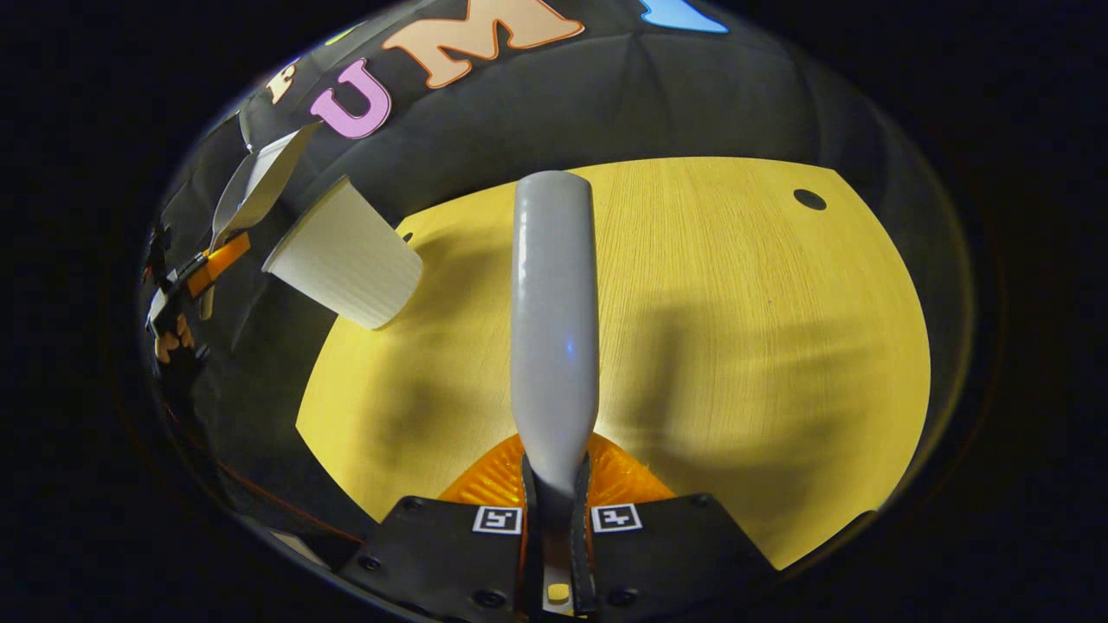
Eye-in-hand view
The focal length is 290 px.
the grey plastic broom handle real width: 1.2 inches
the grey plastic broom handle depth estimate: 3.9 inches
